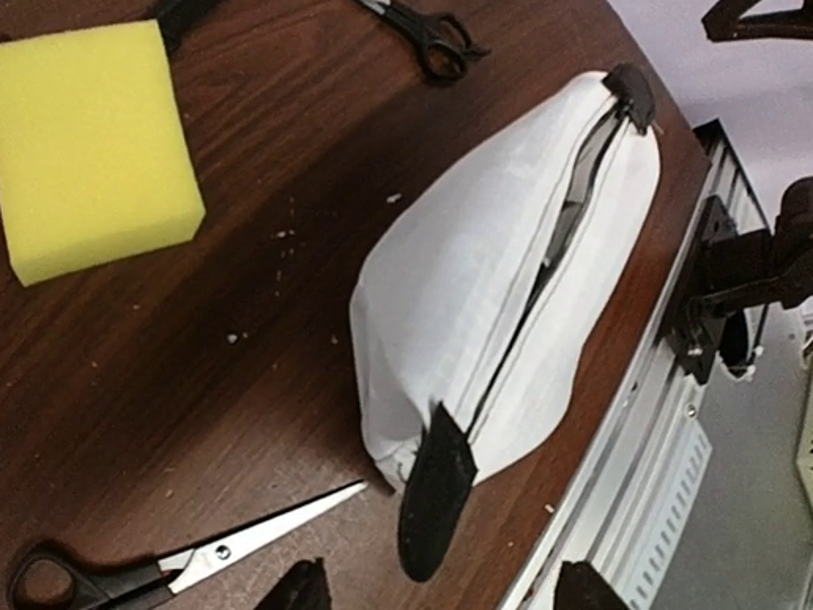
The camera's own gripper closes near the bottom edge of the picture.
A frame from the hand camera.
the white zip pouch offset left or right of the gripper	Right by 0.017 m
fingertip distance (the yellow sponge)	0.171 m
